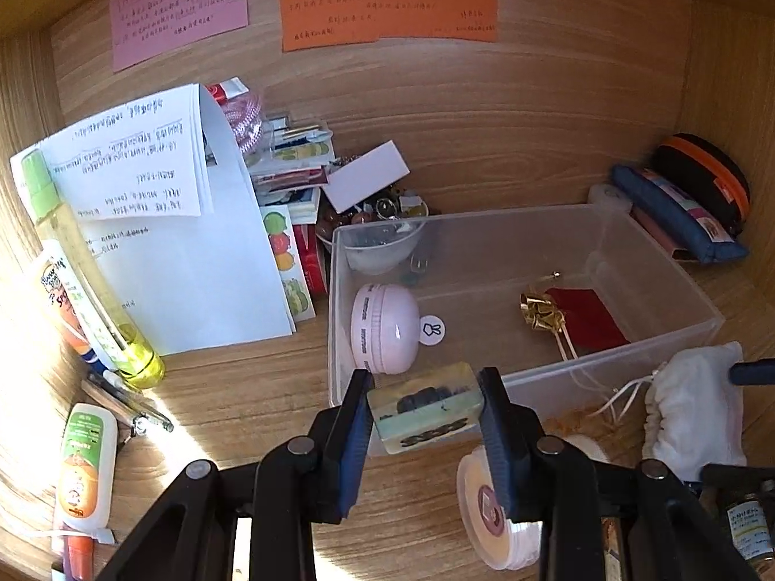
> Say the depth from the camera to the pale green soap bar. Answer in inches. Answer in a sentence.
From the viewpoint of this photo, the pale green soap bar is 4.0 inches away.
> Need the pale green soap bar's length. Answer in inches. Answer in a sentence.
The overall length of the pale green soap bar works out to 1.3 inches.
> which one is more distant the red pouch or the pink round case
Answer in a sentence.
Between the red pouch and the pink round case, the more distant from the lens is the red pouch.
